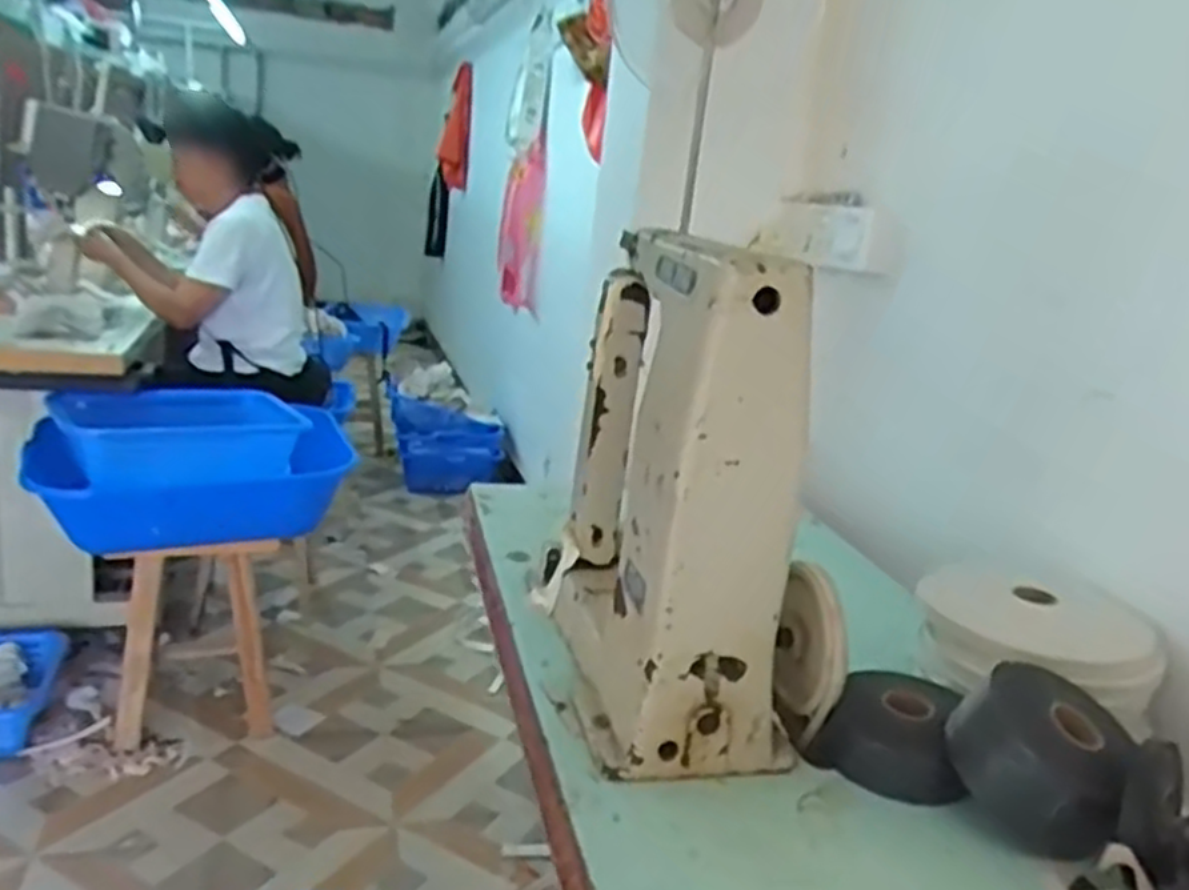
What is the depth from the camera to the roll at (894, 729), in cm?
78.1
